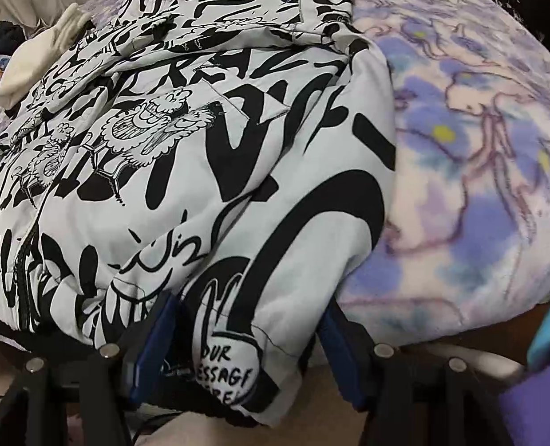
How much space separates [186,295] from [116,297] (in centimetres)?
3.6

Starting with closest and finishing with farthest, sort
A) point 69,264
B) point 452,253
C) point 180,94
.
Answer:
1. point 452,253
2. point 69,264
3. point 180,94

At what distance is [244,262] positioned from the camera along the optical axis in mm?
110

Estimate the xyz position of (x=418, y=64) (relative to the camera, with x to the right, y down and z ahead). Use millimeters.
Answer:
(114, -120, 162)

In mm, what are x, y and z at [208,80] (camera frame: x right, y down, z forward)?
(-52, -118, 198)

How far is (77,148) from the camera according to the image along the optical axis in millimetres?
165

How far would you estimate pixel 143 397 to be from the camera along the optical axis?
0.192 ft

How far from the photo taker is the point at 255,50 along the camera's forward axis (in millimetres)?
220

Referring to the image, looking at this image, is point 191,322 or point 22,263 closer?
point 191,322

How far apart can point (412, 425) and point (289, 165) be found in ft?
0.367

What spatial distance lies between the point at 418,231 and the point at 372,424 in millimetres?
85

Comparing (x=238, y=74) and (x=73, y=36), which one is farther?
(x=73, y=36)

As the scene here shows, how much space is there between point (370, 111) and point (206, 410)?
0.170 metres

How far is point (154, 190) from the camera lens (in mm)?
125

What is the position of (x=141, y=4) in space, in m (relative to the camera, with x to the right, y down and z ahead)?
(-0.264, -0.470, 0.385)

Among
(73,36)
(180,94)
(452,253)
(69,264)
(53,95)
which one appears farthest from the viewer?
(73,36)

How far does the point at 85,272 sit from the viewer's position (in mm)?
122

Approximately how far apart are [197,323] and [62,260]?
0.096m

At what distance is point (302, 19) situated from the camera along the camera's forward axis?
217 mm

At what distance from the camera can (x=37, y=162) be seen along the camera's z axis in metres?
0.199

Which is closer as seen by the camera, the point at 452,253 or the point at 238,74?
the point at 452,253

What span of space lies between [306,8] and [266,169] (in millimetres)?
233

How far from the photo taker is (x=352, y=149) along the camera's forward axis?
0.117m
